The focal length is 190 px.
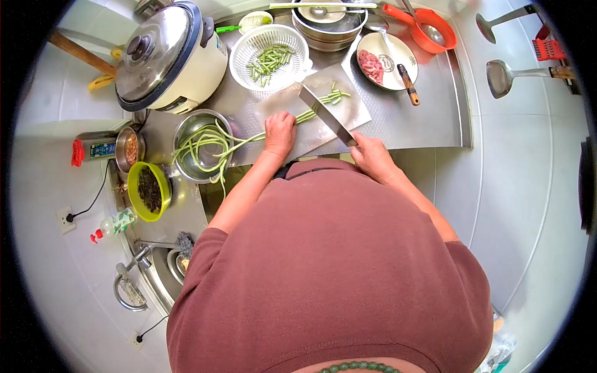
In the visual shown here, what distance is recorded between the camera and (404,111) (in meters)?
0.51

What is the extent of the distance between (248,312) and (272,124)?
39.7 cm

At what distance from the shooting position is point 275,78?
485mm

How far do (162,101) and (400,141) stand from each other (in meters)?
0.68

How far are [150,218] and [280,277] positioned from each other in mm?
629

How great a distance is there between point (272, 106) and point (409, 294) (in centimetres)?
52.2

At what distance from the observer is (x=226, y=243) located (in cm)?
22.3

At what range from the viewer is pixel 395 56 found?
0.42m

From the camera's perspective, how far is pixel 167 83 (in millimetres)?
275

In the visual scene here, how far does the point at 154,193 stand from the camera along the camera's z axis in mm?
531

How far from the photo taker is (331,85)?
1.580ft

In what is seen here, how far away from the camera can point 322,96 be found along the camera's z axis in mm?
491

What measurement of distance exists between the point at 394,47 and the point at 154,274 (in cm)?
138.4

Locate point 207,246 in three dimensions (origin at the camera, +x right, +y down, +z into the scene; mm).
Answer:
(-152, 97, 266)

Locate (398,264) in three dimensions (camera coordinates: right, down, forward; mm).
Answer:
(95, 78, 163)

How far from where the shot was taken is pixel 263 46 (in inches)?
18.16

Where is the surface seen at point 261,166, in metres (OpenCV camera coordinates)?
(-0.093, -0.044, 0.421)
